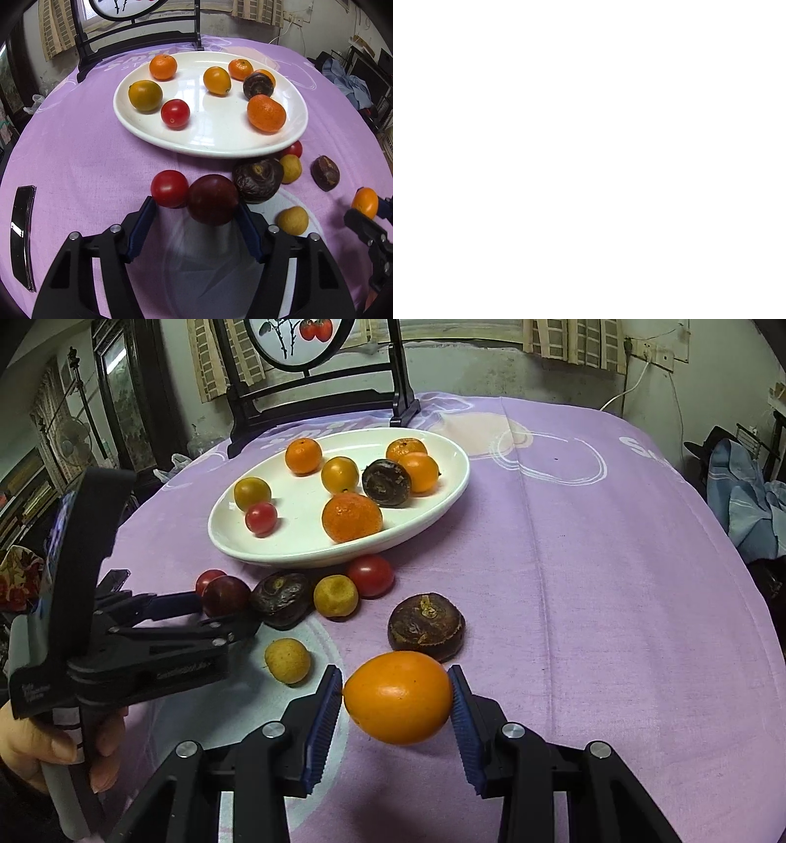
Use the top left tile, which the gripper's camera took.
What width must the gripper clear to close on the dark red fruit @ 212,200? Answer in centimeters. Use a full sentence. The true width of the dark red fruit @ 212,200 is 3.4cm.
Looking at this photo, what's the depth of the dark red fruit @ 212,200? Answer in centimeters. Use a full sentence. Along the camera's viewing axis, the dark red fruit @ 212,200 is 9.1cm out.
